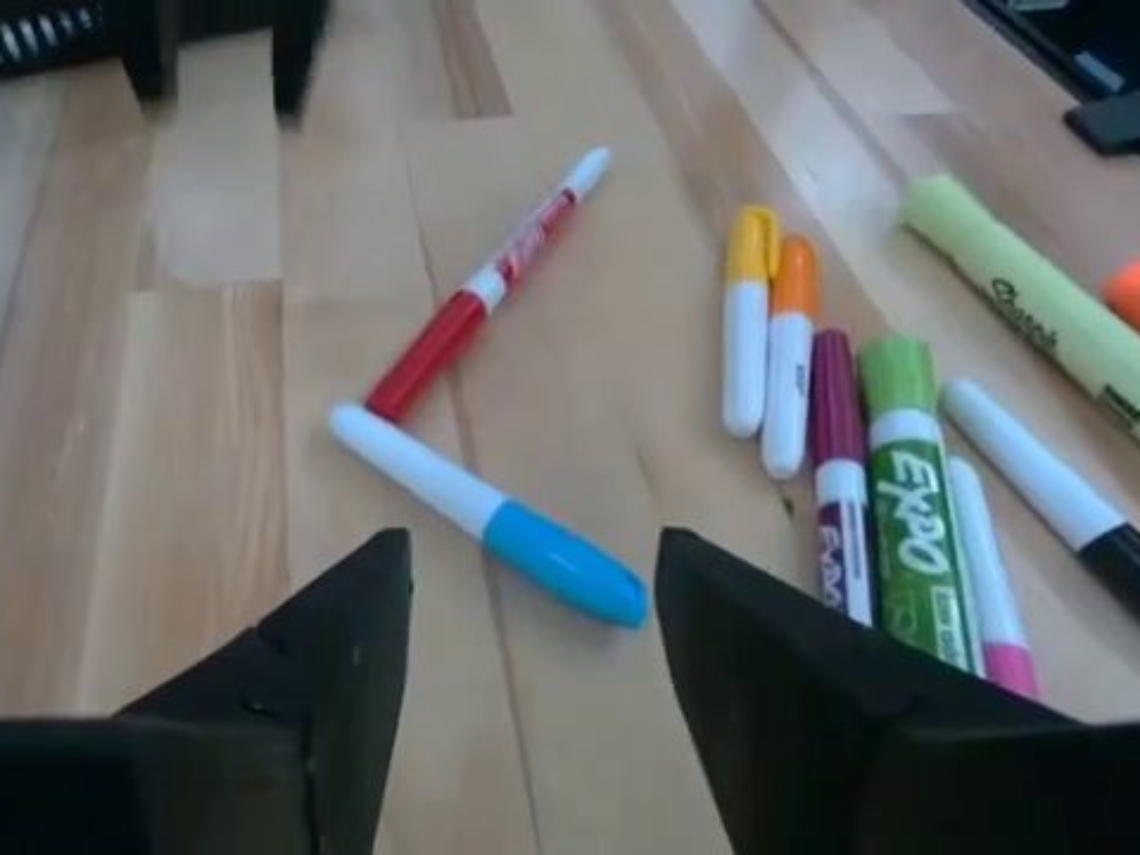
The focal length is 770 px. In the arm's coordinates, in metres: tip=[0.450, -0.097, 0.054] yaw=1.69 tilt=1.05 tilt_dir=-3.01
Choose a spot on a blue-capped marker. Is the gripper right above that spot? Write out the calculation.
Blue-capped marker: at (488, 514)
Where the gripper would land: (525, 722)
Error right in the image: about -0.006 m
Error up in the image: about 0.041 m
Image right, in the arm's axes = (cos(yaw), sin(yaw)) = (cos(1.69), sin(1.69)) = (-0.119, 0.993)
Image up, in the arm's axes = (-sin(yaw), cos(yaw)) = (-0.993, -0.119)
Move = error right * image right + error up * image up = -0.006 * (-0.119, 0.993) + 0.041 * (-0.993, -0.119) = (-0.040, -0.011) m
Target = tip + move = (0.450, -0.097) + (-0.040, -0.011) = (0.410, -0.108) m
Length of the move = sqrt((-0.040)^2 + (-0.011)^2) = 0.041 m
Lined up (within 0.02 m)? 0.041 >= 0.02, so no
